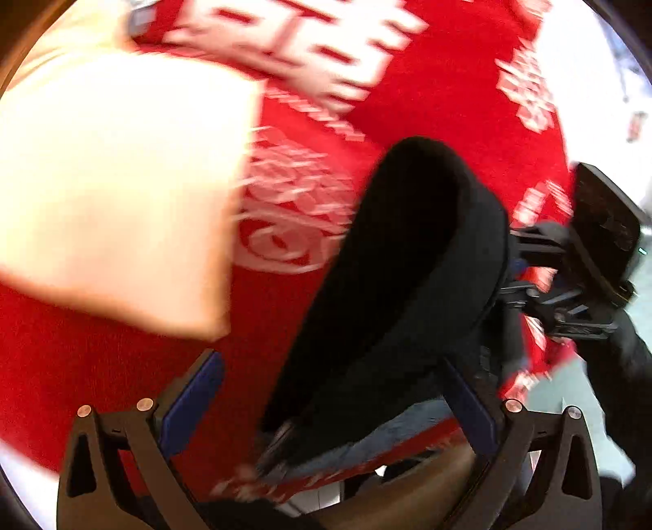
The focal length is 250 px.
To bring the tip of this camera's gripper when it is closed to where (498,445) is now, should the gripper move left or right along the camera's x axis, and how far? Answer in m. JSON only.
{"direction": "right", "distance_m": 0.049}

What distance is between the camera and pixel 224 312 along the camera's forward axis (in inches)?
5.19

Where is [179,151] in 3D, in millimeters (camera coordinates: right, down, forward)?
(-106, -90, 142)

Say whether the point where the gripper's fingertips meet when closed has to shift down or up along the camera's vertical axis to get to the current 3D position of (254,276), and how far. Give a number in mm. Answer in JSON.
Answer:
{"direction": "up", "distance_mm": 35}

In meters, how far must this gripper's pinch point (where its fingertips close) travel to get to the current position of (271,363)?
0.04

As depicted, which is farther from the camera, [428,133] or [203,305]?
[428,133]

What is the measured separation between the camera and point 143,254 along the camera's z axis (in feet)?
0.35

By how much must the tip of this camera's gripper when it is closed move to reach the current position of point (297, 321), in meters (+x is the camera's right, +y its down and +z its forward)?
(-0.018, -0.005, 0.031)

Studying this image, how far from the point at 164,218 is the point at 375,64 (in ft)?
1.40

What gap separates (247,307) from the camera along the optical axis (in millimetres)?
143

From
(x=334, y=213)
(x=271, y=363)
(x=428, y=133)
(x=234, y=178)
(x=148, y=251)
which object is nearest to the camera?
(x=148, y=251)

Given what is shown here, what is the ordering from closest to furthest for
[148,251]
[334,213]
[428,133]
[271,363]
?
[148,251] → [271,363] → [334,213] → [428,133]

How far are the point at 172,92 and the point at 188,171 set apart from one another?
11.3 cm

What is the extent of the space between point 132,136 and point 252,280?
0.465ft

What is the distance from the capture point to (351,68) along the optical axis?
0.32m

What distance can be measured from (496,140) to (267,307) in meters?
0.63

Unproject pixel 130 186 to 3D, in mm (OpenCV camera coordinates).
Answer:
(-118, -54, 110)

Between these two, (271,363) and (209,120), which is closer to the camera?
(271,363)

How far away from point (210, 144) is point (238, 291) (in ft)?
0.40

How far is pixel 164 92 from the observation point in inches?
5.82

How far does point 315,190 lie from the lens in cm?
23.8

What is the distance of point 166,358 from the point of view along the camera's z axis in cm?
10.6

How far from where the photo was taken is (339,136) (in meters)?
0.37

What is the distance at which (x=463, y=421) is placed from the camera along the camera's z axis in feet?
0.24

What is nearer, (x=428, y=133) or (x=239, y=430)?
(x=239, y=430)

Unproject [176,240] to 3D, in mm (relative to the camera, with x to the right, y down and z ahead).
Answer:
(-84, -20, 123)

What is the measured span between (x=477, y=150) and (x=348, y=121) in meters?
0.31
